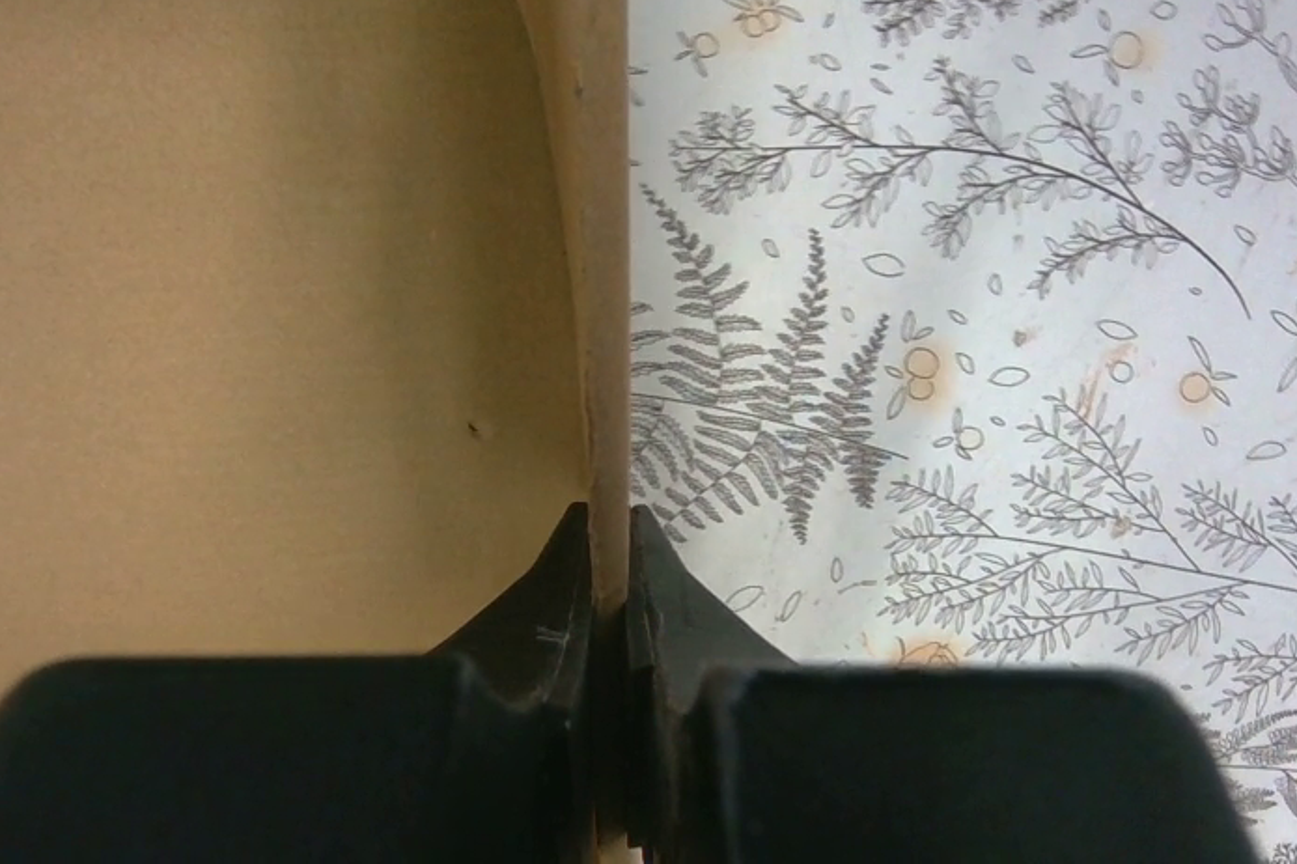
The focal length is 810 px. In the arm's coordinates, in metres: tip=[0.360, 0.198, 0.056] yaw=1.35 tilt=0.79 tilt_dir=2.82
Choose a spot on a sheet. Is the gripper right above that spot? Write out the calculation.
Sheet: pixel (1018, 211)
Spot straight below the gripper: (593, 480)
Error right in the picture ≈ 0.109 m
Error up in the picture ≈ 0.067 m
Picture right, in the arm's axes = (cos(yaw), sin(yaw)) = (cos(1.35), sin(1.35)) = (0.219, 0.976)
Picture up, in the arm's axes = (-sin(yaw), cos(yaw)) = (-0.976, 0.219)
Move = error right × picture right + error up × picture up = 0.109 × (0.219, 0.976) + 0.067 × (-0.976, 0.219) = (-0.042, 0.121) m
Goal = tip + move = (0.360, 0.198) + (-0.042, 0.121) = (0.318, 0.319) m
Distance to move = √((-0.042)² + 0.121²) = 0.128 m
Lined up (within 0.02 m)? 0.128 ≥ 0.02, so no
